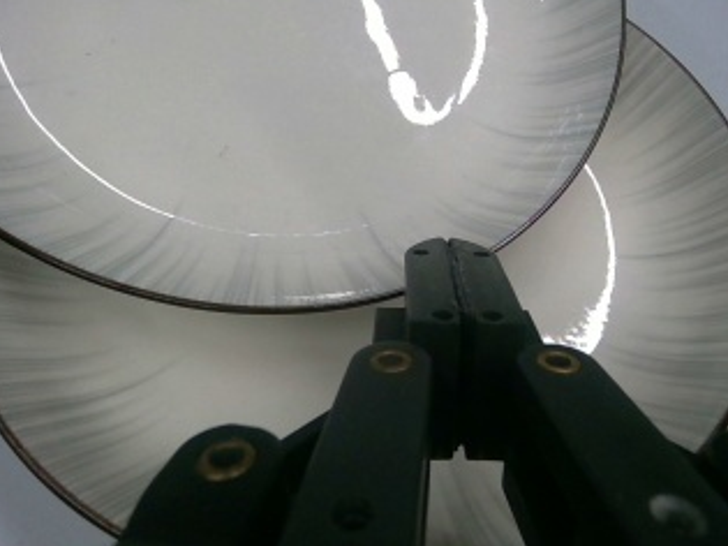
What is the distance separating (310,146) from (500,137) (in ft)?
0.176

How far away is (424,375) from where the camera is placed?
66 mm

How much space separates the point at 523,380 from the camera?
0.214ft

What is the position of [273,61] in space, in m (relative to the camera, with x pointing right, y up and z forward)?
(-0.028, 0.066, 0.160)

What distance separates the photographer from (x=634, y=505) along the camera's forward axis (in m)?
0.044

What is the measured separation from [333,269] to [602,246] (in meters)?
0.074

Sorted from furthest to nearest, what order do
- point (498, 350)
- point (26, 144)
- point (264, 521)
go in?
point (26, 144)
point (498, 350)
point (264, 521)

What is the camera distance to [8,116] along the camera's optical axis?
0.365ft

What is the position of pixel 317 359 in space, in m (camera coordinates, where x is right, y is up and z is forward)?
(-0.011, -0.020, 0.120)

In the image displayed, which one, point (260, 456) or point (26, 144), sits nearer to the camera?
point (260, 456)

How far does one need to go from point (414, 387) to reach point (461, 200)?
0.080 metres

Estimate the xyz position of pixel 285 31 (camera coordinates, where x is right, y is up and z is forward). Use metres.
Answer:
(-0.025, 0.078, 0.163)

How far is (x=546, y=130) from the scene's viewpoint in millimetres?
132

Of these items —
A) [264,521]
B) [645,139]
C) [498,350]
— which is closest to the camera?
[264,521]

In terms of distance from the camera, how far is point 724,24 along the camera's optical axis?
0.207 metres

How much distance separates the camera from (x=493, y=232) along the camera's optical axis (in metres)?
0.126

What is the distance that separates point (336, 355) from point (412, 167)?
2.27 inches

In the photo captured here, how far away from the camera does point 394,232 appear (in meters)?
0.129

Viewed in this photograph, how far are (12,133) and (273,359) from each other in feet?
0.238

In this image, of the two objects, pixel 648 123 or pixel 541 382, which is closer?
pixel 541 382

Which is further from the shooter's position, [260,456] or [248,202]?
[248,202]

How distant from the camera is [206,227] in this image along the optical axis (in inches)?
4.90

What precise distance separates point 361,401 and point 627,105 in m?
0.126
